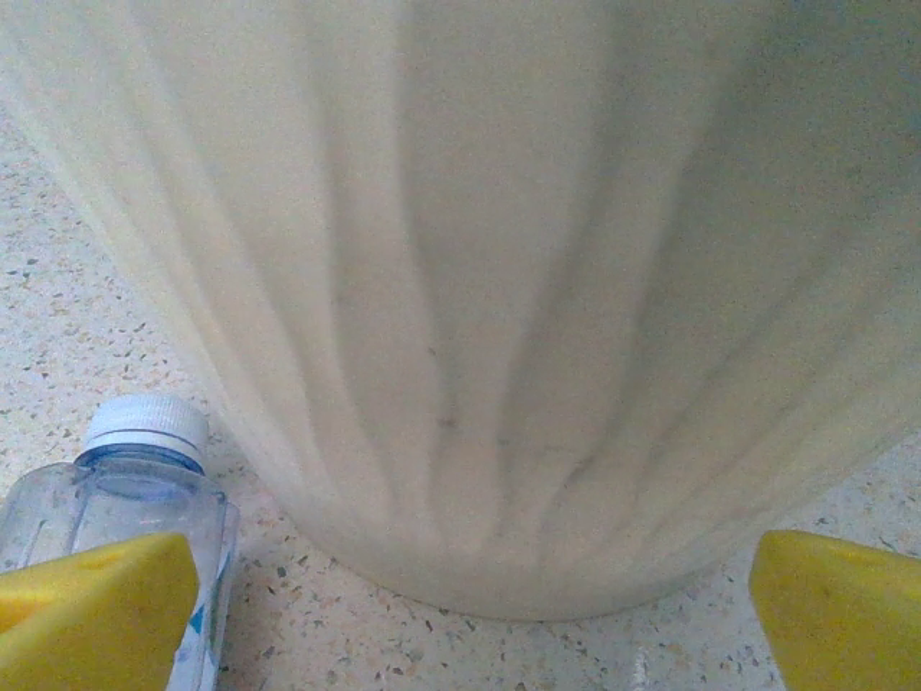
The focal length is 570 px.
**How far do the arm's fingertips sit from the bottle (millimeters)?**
Around 105 millimeters

